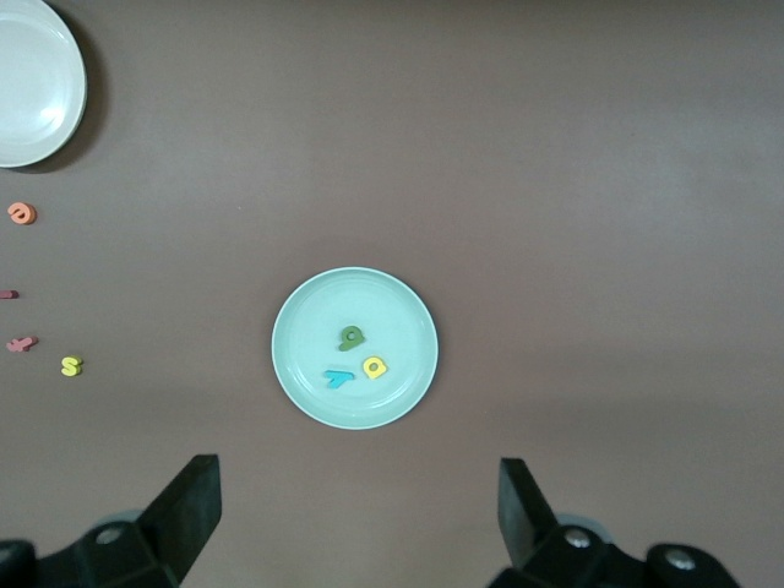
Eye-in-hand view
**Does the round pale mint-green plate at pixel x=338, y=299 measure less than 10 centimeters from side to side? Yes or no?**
no

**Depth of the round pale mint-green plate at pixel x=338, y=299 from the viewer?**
I'd say 22.7 inches.

